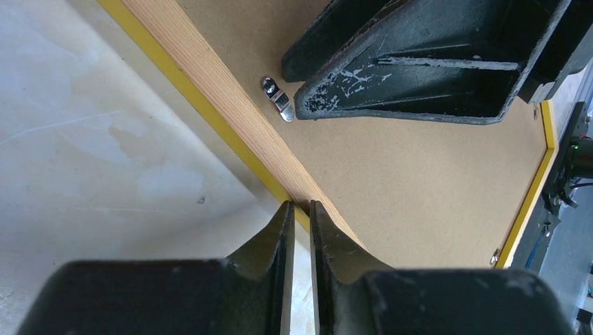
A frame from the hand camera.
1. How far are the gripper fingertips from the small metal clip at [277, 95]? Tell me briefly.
5.5cm from the fingertips.
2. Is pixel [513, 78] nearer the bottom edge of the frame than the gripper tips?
No.
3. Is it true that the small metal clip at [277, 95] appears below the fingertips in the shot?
No.
